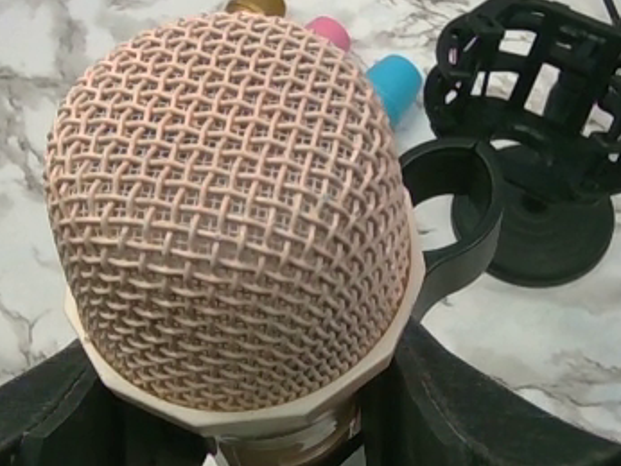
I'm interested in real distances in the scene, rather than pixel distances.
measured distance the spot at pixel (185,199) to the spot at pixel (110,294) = 1.6 cm
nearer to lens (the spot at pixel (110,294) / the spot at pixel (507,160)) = The spot at pixel (110,294)
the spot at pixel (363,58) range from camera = 58.9 cm
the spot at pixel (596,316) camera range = 46.5 cm
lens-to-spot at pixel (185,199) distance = 7.9 cm
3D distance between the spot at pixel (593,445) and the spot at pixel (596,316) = 42.5 cm
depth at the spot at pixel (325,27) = 55.5 cm
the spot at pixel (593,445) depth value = 7.1 cm
